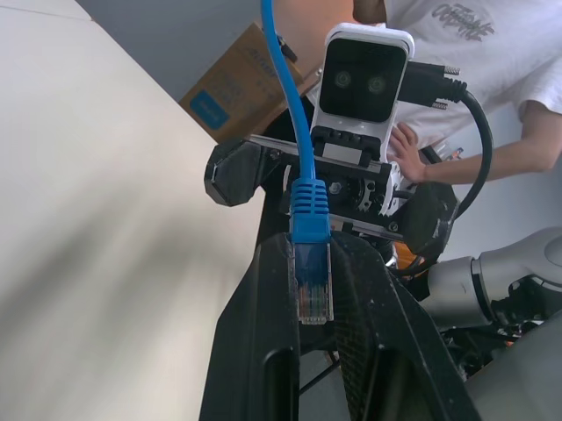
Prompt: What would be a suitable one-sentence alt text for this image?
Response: Black gripper fingers hold a blue Ethernet cable in front of robotic equipment and a person in a white T-shirt.

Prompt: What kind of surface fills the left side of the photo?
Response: A plain, pale flat surface, like a tabletop

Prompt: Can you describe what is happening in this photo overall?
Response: A gripper with black fingers holds a blue network cable by its connector, with the clear plug pointing toward the bottom of the view. Another robot gripper with a white camera unit is visible behind it, next to a pale, flat surface. In the background are a person in a white T-shirt and a brown cardboard box.

Prompt: Which is at less depth: the spot at pixel (385, 77) or the white shirt at (457, 53)?
Response: spot at pixel (385, 77)

Prompt: So how far away from us is the spot at pixel (496, 82) in this picture (cm)?
Response: 79.8

Prompt: What distance is the spot at pixel (545, 67) from the camera at (cm)?
Response: 77.1

